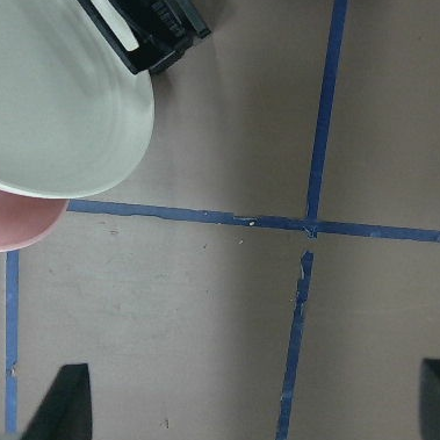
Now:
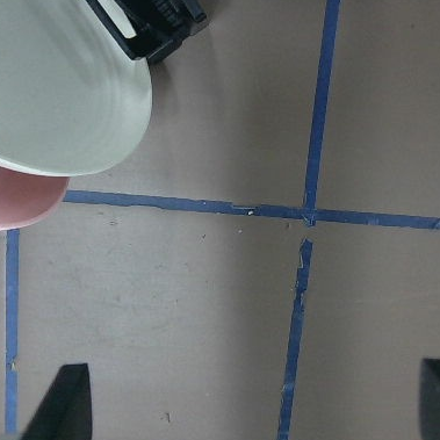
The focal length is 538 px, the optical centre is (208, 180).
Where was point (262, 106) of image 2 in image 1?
[265, 117]
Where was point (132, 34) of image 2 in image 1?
[135, 45]
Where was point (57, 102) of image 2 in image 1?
[57, 117]
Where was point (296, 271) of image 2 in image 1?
[297, 281]
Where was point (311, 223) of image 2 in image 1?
[313, 234]
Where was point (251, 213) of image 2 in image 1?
[252, 223]
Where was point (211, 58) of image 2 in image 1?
[214, 68]
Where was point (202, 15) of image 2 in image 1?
[205, 31]
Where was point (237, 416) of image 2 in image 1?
[235, 423]
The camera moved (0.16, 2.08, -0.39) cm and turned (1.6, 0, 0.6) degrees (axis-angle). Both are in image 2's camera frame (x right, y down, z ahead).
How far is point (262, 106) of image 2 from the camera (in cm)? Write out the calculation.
Match in image 1: (265, 117)
Lens distortion: small
Corrected for the turn = (265, 117) rotated by (-1.6, 0, -0.6) degrees = (264, 132)
Shift in y = 132 − 106 = 26 px
Pixels from centre = 132 − 180 = -48 px
Depth = (focal length × move down − pixels from centre × move ahead) ÷ shift = (538 × 2.08 − (-48) × (-0.39)) ÷ 26 = (1119.04 − 18.72) ÷ 26 = 1100.32 ÷ 26 = 42.3 cm
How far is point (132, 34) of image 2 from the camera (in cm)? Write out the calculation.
Match in image 1: (135, 45)
Lens distortion: small
Corrected for the turn = (135, 45) rotated by (-1.6, 0, -0.6) degrees = (134, 62)
Shift in y = 62 − 34 = 28 px
Pixels from centre = 62 − 180 = -118 px
Depth = (focal length × move down − pixels from centre × move ahead) ÷ shift = (538 × 2.08 − (-118) × (-0.39)) ÷ 28 = (1119.04 − 46.02) ÷ 28 = 1073.02 ÷ 28 = 38.3 cm
